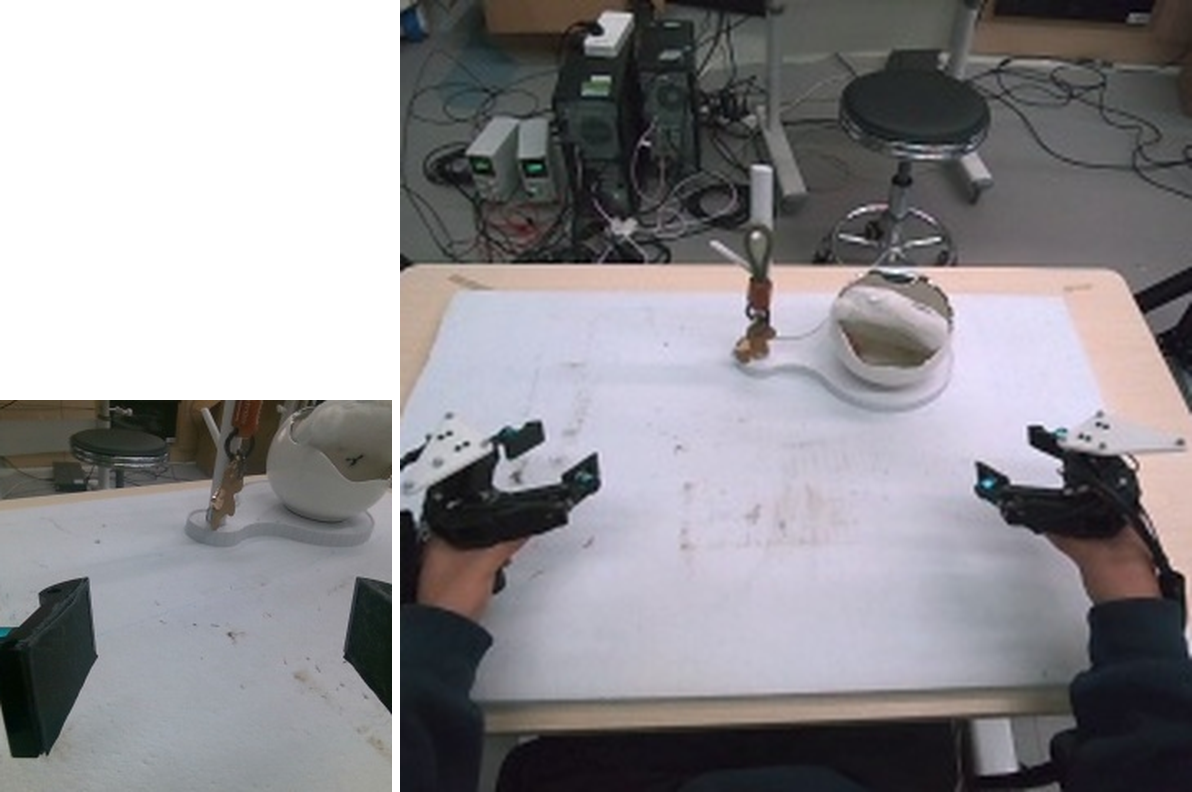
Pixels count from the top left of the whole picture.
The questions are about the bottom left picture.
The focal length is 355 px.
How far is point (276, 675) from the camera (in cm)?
20.9
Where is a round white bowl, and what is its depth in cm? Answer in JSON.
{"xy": [335, 469], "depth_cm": 33.5}
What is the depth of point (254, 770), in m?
0.159
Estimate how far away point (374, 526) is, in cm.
45.5
